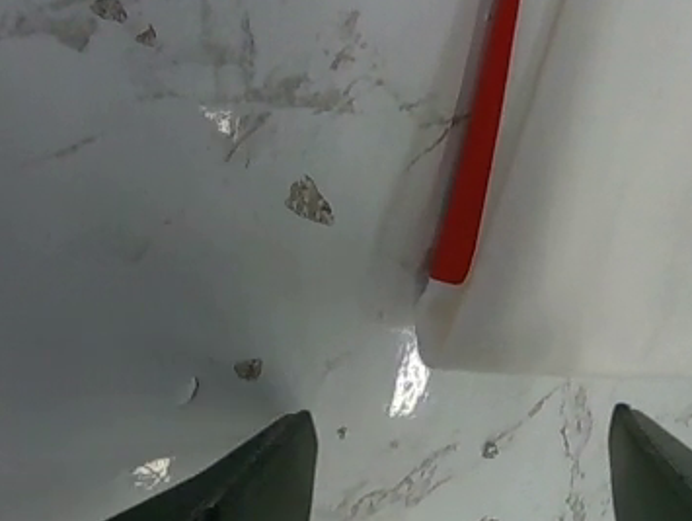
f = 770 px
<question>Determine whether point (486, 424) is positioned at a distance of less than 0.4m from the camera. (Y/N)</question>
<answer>Y</answer>
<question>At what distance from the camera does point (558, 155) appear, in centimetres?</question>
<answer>15.6cm</answer>
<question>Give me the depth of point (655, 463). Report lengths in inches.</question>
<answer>4.1in</answer>
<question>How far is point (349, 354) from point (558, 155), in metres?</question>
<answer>0.059m</answer>
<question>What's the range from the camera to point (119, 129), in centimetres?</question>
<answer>12.5cm</answer>
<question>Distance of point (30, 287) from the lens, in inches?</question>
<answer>5.0in</answer>
